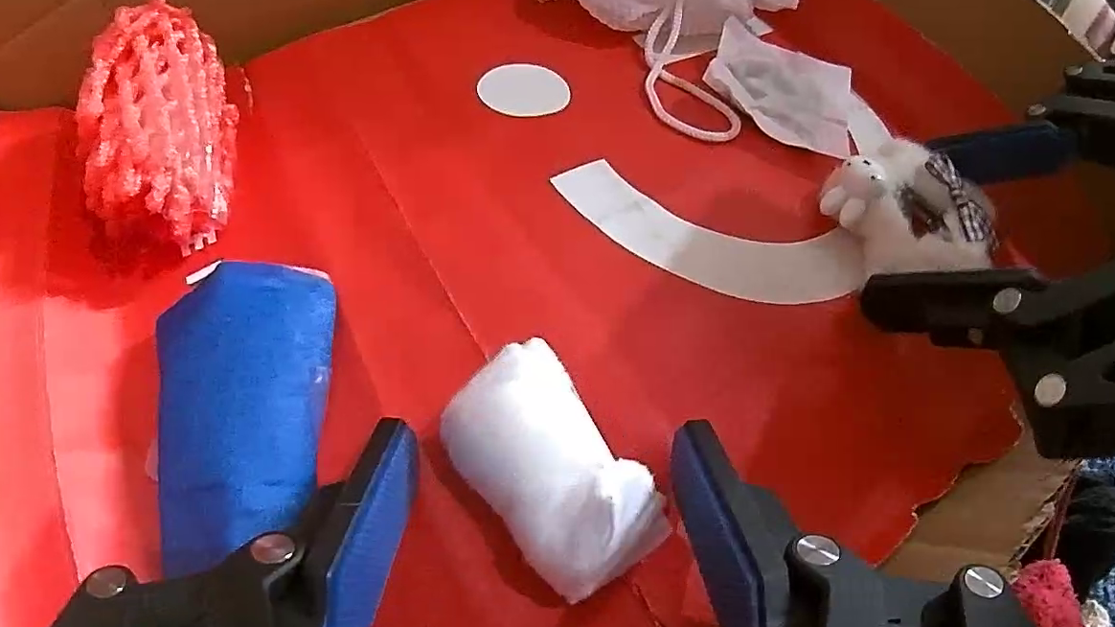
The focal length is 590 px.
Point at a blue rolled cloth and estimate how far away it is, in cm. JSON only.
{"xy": [250, 409], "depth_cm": 11.5}
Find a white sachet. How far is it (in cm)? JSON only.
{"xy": [776, 93], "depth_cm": 18.4}
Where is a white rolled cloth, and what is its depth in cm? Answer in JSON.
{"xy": [556, 495], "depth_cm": 10.2}
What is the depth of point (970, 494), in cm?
10.4
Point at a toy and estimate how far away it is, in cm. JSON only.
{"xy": [911, 204], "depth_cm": 15.4}
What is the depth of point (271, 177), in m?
0.17
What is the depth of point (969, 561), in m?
0.08
